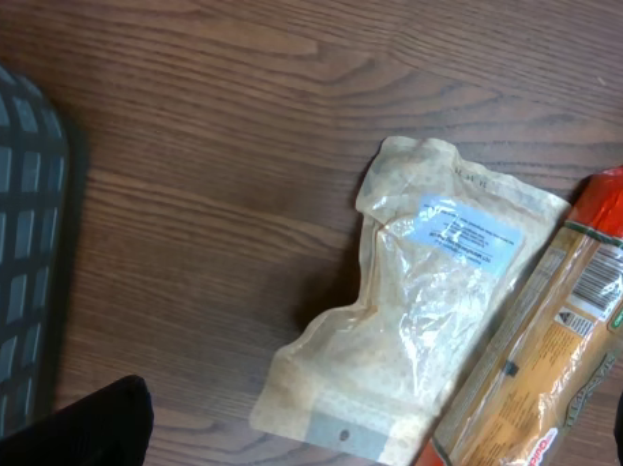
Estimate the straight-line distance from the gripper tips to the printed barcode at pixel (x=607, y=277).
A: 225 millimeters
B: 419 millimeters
A
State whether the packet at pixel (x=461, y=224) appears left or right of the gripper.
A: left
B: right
B
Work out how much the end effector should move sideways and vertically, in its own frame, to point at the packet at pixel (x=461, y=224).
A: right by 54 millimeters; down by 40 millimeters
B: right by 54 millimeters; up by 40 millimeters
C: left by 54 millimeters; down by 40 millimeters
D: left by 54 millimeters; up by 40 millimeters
A
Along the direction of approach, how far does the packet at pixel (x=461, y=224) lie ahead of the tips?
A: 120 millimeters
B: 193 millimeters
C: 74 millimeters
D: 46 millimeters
B
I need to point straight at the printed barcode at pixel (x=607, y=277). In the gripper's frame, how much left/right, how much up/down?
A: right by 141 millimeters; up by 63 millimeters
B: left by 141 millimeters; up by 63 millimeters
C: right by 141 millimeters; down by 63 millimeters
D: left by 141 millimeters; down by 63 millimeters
C
